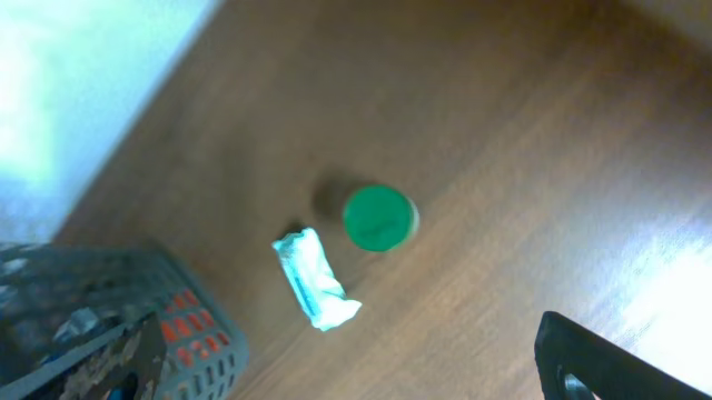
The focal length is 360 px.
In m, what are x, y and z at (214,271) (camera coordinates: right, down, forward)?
(-0.193, 0.102, 0.501)

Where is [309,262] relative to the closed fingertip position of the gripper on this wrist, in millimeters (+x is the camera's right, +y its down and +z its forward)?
(-50, 40, 325)

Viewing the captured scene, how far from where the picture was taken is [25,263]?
315 mm

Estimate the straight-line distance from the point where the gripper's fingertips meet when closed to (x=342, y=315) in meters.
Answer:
0.335

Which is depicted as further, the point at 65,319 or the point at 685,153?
the point at 685,153

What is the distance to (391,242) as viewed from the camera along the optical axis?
1.149ft

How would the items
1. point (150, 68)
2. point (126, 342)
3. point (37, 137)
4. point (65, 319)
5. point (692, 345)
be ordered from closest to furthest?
point (126, 342), point (65, 319), point (692, 345), point (37, 137), point (150, 68)

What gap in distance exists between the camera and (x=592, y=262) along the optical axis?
0.374 m

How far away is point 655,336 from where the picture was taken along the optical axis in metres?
0.356

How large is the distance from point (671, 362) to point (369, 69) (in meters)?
0.447

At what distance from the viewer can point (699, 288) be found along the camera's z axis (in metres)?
0.348

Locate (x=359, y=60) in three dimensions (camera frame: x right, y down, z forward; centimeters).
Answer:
(0.9, -17.5, 45.6)

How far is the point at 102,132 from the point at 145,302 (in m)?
0.290

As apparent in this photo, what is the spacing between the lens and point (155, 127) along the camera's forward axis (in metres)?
0.541

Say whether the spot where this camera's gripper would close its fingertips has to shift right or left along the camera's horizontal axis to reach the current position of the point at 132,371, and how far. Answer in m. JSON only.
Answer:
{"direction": "left", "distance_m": 0.050}

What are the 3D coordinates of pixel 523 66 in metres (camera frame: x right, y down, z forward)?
(0.191, -0.149, 0.402)

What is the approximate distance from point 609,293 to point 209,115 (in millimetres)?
538

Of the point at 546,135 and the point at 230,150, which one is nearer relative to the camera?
the point at 546,135

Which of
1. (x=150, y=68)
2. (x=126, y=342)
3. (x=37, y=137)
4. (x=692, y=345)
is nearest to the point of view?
(x=126, y=342)

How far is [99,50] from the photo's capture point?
44.5cm

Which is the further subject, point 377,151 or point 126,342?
point 377,151

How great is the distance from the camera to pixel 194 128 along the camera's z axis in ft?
1.712

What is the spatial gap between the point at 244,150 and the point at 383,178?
0.199 m

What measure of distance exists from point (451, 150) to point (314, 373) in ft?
1.061

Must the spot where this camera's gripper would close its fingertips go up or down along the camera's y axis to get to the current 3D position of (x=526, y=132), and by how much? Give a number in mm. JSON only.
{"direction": "up", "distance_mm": 108}

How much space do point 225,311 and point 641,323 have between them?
0.485 metres

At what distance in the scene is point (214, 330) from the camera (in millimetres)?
441
